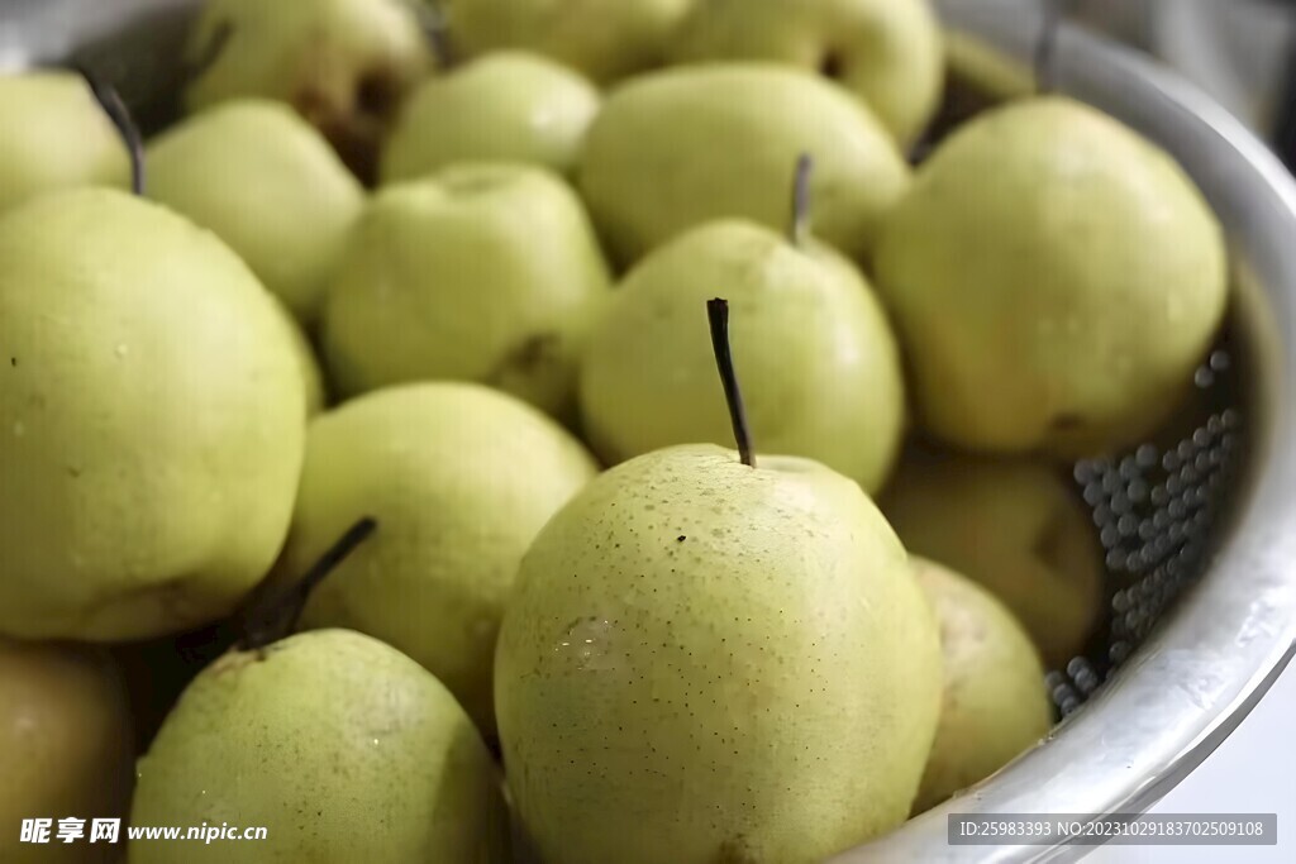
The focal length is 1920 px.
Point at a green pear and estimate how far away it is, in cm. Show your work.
Position in the image: (1051, 281)
Edges: (1051, 452), (1054, 98)
Size in pixels = √((1054 − 1051)² + (452 − 98)²) = 354 px
Actual size ≈ 7.3 cm
Depth = focal length × actual size / size in pixels = 1920 × 7.3 / 354 = 39.6 cm
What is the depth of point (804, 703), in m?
0.302
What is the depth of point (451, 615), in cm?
35.5
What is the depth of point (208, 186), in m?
0.435
